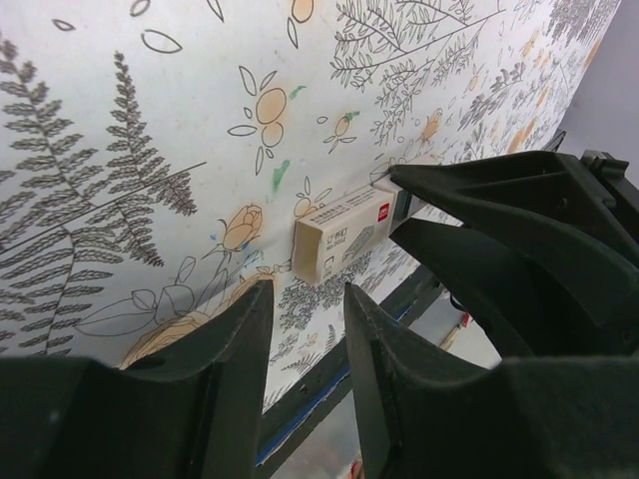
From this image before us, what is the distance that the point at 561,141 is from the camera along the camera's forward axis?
2.100 ft

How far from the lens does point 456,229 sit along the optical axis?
21.5 cm

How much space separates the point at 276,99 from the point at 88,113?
5.7 centimetres

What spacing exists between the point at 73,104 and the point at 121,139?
0.042ft

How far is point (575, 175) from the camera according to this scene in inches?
6.64

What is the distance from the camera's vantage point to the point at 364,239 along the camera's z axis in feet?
0.62

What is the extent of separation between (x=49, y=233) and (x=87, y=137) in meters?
0.02

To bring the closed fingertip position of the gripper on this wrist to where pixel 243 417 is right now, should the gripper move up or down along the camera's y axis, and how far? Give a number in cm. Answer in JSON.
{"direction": "down", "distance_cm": 1.9}

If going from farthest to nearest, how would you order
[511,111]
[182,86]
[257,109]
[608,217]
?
[511,111]
[608,217]
[257,109]
[182,86]

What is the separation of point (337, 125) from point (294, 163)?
0.03 meters

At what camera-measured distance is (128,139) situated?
93 millimetres

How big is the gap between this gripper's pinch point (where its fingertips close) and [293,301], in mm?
54

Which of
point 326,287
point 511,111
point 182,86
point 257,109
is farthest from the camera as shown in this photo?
point 511,111

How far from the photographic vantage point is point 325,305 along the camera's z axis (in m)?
0.24

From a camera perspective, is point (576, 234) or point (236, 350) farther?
point (576, 234)

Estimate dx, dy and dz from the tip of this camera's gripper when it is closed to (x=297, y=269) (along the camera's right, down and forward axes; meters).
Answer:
(-0.005, -0.006, 0.032)

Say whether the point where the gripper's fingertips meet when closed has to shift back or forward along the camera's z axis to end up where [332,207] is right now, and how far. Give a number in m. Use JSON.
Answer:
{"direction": "forward", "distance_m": 0.028}

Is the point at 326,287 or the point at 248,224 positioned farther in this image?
the point at 326,287

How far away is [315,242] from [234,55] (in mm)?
81

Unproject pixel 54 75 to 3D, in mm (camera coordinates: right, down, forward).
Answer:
(-50, -33, 76)

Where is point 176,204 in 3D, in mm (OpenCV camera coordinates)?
(-39, -11, 114)

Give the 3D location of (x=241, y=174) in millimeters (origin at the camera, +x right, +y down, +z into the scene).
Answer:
(-23, -22, 128)

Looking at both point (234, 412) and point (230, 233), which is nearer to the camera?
point (234, 412)

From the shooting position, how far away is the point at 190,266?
13.1 cm

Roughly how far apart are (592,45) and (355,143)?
481 millimetres

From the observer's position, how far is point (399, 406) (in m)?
0.06

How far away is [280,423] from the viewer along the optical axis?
0.29 meters
